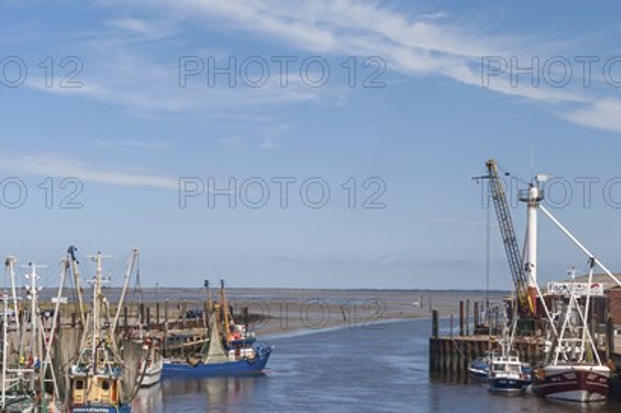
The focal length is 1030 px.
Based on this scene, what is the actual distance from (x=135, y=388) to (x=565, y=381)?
104ft

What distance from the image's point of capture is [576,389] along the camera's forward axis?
247ft

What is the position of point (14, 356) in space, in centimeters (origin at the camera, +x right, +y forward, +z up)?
(-1939, 6765, -982)

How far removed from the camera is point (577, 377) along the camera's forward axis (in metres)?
75.0

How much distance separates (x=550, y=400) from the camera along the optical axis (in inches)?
3099

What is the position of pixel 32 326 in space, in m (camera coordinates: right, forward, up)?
(-14.26, 53.03, -6.14)

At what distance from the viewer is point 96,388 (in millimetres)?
61793

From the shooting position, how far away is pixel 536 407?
74134 mm

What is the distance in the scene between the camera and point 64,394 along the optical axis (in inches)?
2360

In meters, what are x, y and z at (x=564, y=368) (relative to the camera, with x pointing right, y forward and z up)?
(18.99, 76.66, -12.13)

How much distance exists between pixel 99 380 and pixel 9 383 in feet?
21.6

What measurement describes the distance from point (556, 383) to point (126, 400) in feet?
107

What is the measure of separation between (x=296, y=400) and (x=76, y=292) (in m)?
18.3

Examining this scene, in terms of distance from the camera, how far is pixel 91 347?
232ft

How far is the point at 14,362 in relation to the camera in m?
63.2

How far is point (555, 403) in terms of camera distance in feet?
252
